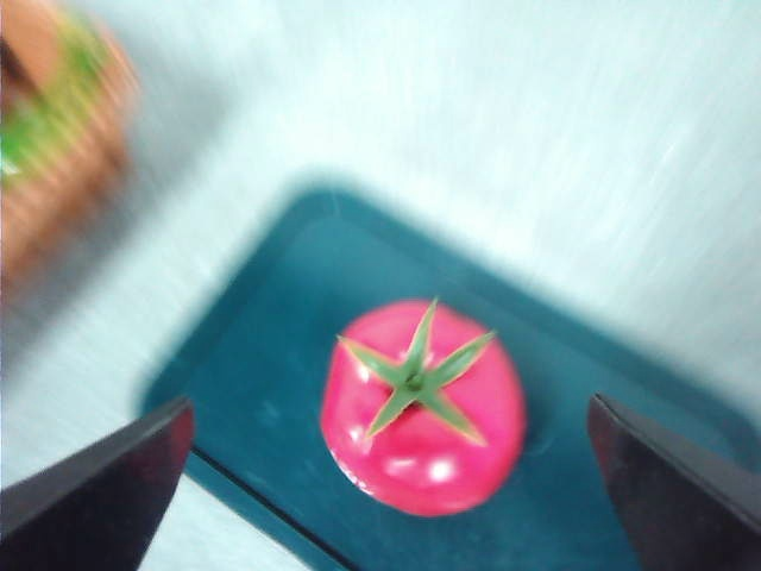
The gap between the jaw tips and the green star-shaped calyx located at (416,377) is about 65 millimeters.
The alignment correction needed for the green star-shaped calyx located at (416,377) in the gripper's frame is 9 millimeters right and 26 millimeters down.
